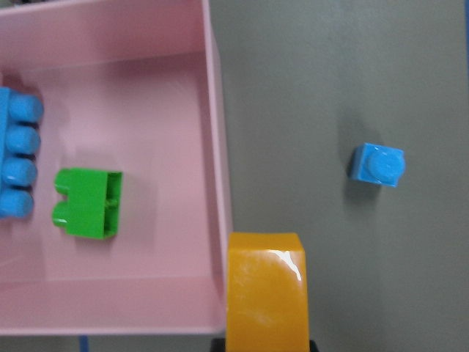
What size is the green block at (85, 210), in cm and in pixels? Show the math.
Real span ≈ 6.3 cm
Edges: (83, 236), (89, 169)
Span in the image = sqrt((89 - 83)^2 + (236 - 169)^2) = 67 px
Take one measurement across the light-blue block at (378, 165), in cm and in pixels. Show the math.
Real span ≈ 3.1 cm
Edges: (375, 183), (382, 146)
Span in the image = sqrt((382 - 375)^2 + (183 - 146)^2) = 38 px
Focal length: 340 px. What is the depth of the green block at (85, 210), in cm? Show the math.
Distance = focal length * real span / span in the image = 340 * 6.3 / 67 = 32.0 cm
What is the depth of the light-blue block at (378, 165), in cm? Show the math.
Distance = focal length * real span / span in the image = 340 * 3.1 / 38 = 27.7 cm
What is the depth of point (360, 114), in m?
0.322
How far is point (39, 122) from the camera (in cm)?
36.0
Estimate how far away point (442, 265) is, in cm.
31.3
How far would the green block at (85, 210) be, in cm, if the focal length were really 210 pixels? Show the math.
Distance = focal length * real span / span in the image = 210 * 6.3 / 67 = 19.7 cm
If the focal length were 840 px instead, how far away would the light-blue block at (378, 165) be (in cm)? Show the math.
Distance = focal length * real span / span in the image = 840 * 3.1 / 38 = 68.5 cm
